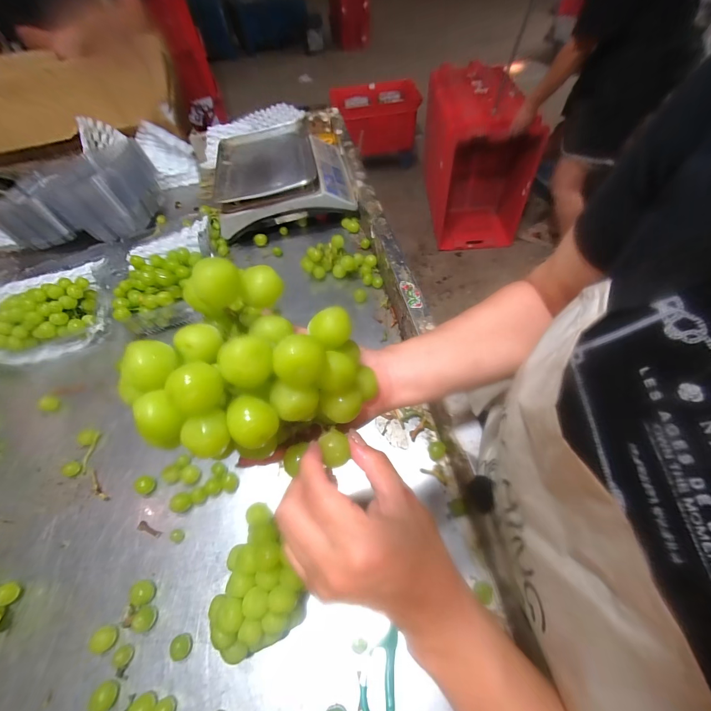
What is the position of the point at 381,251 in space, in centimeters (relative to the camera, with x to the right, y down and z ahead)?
(5.3, -20.9, 66.5)

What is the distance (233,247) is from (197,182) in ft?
1.02

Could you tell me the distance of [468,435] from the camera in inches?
16.43

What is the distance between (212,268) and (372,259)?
1.803ft

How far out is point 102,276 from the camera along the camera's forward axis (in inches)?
27.39

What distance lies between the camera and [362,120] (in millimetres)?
2062

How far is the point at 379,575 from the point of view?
17.1 cm

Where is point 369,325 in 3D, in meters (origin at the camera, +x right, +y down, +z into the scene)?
(0.026, -0.057, 0.640)

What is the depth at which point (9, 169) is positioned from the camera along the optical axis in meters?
0.95

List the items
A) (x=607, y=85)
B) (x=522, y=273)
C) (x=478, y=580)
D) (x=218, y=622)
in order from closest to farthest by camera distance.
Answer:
(x=218, y=622)
(x=478, y=580)
(x=607, y=85)
(x=522, y=273)

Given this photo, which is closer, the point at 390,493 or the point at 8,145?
the point at 390,493

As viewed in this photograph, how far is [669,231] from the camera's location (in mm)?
158

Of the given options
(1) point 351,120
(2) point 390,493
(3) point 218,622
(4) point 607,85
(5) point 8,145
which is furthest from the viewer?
(1) point 351,120

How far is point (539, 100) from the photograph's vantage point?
124.0 centimetres

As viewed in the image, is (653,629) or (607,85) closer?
(653,629)

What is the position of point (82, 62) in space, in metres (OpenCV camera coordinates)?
(-0.964, -1.036, 1.169)

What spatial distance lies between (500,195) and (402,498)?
2.25m

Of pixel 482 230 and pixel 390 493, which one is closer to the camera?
pixel 390 493

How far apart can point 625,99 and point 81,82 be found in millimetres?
1939

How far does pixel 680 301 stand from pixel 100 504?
2.188 feet

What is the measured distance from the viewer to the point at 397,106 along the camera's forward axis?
2148mm

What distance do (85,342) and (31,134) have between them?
30.16 inches

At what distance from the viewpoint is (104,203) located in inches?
29.86
